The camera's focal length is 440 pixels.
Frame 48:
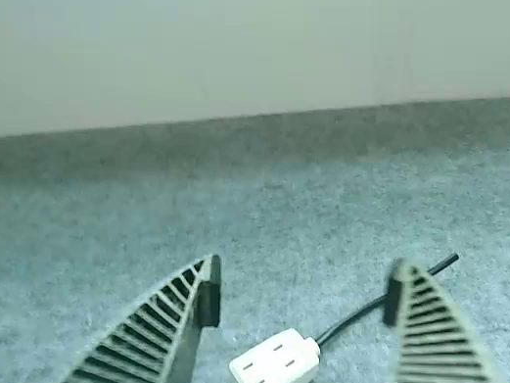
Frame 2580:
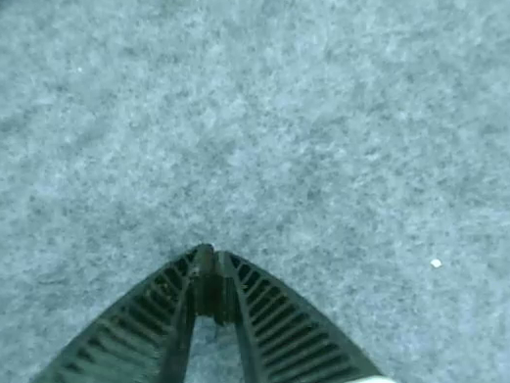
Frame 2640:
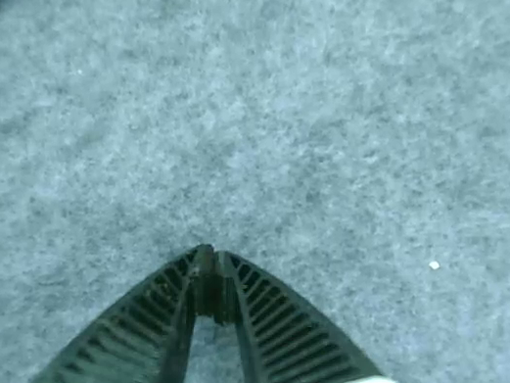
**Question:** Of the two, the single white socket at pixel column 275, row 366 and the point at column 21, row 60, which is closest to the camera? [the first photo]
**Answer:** single white socket at pixel column 275, row 366

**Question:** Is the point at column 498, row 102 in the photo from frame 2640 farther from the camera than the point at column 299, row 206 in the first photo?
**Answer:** no

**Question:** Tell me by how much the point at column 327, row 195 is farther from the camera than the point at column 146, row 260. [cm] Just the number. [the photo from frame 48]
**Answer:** 5.8

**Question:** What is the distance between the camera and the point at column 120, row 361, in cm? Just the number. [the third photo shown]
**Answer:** 8.5

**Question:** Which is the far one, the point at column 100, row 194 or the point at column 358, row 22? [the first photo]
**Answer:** point at column 358, row 22

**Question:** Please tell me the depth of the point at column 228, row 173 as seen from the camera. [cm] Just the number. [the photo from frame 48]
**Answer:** 40.7

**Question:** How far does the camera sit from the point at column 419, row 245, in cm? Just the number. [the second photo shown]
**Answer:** 12.3

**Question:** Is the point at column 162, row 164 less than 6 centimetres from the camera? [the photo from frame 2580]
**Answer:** no

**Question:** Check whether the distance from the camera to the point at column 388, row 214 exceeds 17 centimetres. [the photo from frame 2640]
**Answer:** no

